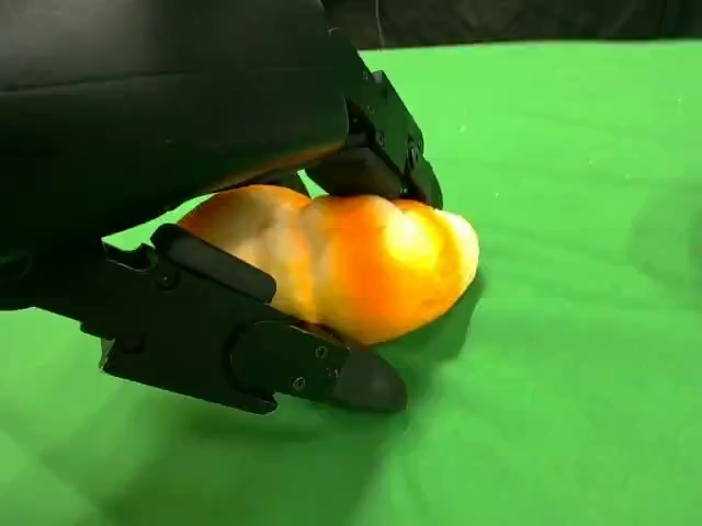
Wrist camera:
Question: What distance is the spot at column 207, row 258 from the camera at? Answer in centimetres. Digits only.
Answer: 8.7

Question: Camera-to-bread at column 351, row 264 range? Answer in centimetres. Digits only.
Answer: 11.6

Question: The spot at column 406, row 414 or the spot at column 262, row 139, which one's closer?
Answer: spot at column 262, row 139

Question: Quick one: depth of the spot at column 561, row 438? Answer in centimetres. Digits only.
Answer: 11.3

